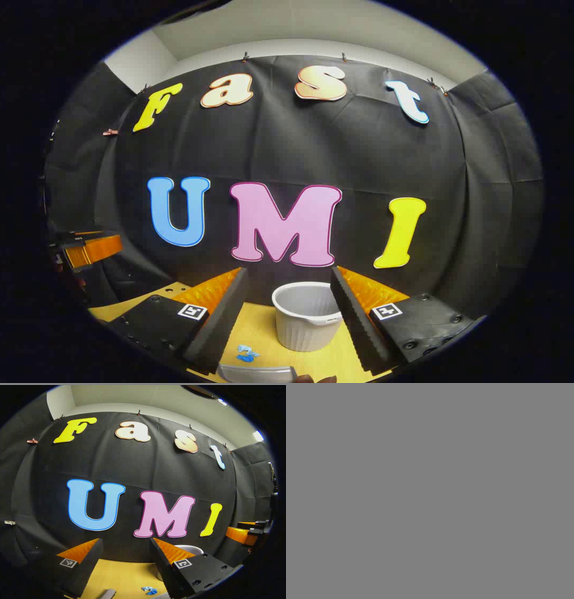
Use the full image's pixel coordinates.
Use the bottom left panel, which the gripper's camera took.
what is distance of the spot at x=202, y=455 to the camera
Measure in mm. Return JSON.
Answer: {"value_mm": 642}
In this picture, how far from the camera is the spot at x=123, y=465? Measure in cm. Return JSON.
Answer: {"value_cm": 52.3}
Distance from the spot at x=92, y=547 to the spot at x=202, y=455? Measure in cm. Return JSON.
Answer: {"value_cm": 86.6}
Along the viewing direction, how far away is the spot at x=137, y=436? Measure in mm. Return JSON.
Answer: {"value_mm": 558}
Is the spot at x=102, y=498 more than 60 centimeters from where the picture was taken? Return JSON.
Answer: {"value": false}
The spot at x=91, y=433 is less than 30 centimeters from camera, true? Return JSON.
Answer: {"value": false}
